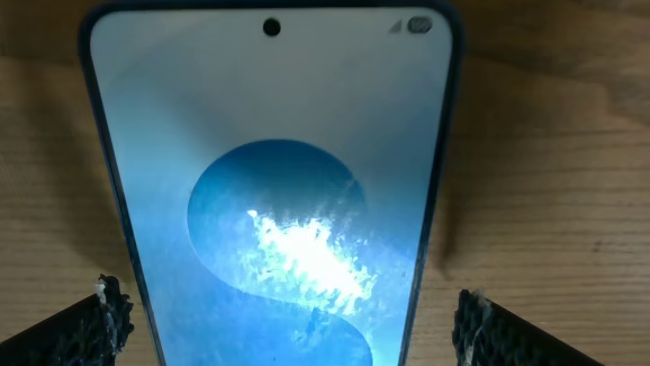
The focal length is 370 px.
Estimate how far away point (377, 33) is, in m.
0.074
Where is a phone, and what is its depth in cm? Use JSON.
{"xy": [273, 100], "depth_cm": 7.7}
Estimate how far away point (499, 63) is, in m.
0.082
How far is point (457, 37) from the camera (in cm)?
7.8
